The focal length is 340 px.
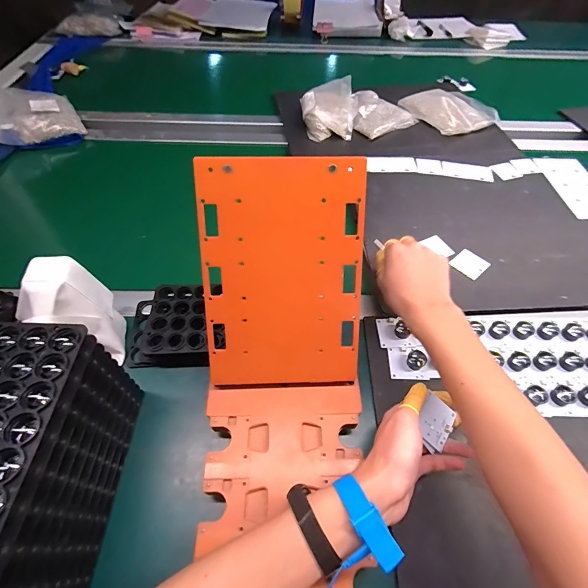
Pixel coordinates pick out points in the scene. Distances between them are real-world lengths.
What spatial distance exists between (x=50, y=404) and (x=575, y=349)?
0.581 m

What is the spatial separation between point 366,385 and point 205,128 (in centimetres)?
67.9

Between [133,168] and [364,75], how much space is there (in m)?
0.836

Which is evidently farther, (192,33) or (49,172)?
(192,33)

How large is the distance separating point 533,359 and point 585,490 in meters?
0.243

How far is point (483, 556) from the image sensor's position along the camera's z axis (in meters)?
0.318

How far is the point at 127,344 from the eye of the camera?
1.446 ft

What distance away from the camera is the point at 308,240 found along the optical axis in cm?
33.7

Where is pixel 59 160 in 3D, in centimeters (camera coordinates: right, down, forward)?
(-50.5, -28.8, 73.1)

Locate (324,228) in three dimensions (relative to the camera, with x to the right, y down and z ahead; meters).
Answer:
(0.030, -0.064, 0.333)

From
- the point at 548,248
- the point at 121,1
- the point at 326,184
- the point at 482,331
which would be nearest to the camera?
the point at 326,184

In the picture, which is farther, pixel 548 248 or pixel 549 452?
pixel 548 248

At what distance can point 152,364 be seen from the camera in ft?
1.409

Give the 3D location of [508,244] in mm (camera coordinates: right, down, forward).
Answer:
(346, -79, 548)

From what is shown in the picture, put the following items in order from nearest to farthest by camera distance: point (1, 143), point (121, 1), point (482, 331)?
point (482, 331), point (1, 143), point (121, 1)

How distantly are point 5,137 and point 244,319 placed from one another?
0.697 metres

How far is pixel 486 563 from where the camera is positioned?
0.316m

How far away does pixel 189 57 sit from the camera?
1085mm

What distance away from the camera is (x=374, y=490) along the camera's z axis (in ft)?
0.907

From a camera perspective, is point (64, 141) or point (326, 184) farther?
point (64, 141)

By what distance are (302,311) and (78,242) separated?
0.703m

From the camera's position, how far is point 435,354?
1.097 feet

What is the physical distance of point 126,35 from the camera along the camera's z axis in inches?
40.56
